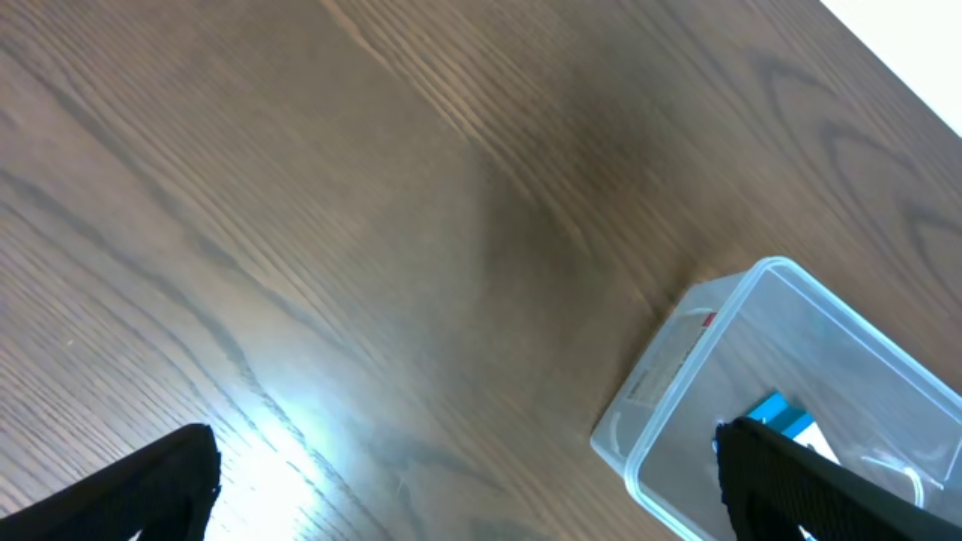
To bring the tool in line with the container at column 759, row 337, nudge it right.
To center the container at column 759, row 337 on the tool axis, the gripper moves 24 centimeters to the right and 16 centimeters down.
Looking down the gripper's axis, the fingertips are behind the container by 28 centimeters.
